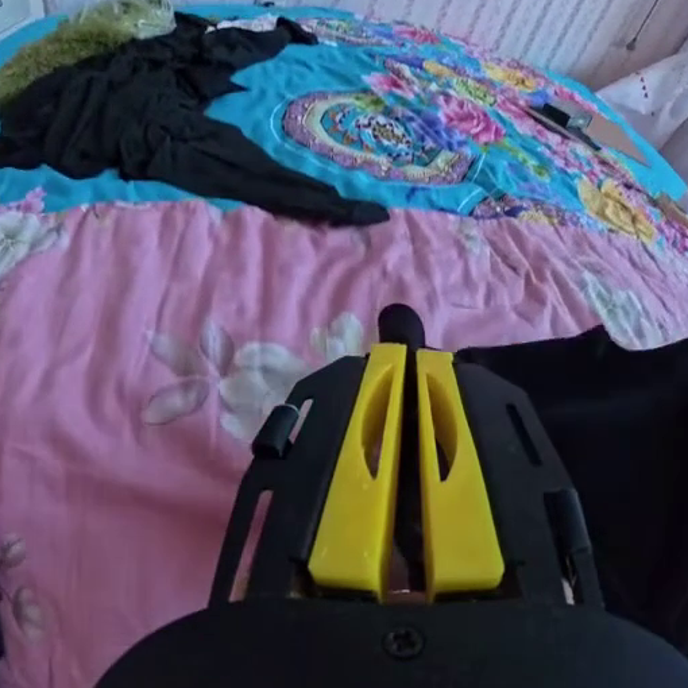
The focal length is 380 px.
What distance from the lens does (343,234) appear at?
0.59m

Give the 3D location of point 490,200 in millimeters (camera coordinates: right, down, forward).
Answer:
(310, -318, 748)

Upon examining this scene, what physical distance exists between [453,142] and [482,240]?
378 mm

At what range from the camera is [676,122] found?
5.290 feet

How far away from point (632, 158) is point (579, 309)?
1.23 m

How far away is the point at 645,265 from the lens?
2.491 ft

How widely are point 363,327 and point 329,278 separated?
9.2cm

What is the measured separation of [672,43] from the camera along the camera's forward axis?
4.400 feet

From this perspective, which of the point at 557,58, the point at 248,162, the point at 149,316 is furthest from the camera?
the point at 557,58

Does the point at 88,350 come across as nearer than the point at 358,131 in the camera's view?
Yes

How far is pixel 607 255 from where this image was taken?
72.9cm

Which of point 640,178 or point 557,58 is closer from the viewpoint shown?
point 640,178

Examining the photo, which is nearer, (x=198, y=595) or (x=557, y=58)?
(x=198, y=595)

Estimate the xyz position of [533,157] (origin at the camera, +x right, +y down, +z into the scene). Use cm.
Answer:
(52.7, -55.0, 92.1)

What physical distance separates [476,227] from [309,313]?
39.7 centimetres

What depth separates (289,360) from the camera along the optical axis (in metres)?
0.46

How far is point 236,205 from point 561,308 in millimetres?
581

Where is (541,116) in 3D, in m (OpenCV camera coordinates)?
(0.695, -0.859, 1.121)

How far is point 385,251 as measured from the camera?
57.9cm

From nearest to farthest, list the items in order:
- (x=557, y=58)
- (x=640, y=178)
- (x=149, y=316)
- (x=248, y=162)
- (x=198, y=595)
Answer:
1. (x=198, y=595)
2. (x=149, y=316)
3. (x=248, y=162)
4. (x=640, y=178)
5. (x=557, y=58)

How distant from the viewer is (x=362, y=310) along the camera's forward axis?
1.673 feet

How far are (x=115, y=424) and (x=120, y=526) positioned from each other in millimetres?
107

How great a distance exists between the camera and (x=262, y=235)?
1.848 feet
